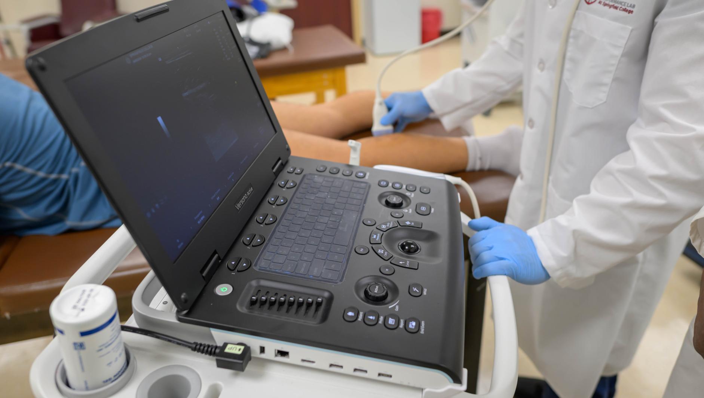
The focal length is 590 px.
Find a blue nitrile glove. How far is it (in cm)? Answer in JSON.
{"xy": [504, 252], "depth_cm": 103.8}
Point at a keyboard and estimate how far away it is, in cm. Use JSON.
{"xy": [316, 229], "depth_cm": 94.1}
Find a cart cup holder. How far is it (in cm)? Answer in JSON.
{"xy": [97, 391], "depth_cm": 73.0}
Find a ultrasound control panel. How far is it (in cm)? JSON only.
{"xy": [347, 266], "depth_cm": 87.0}
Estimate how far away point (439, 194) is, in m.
1.065
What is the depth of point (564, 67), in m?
1.263
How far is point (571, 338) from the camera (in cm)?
147.5
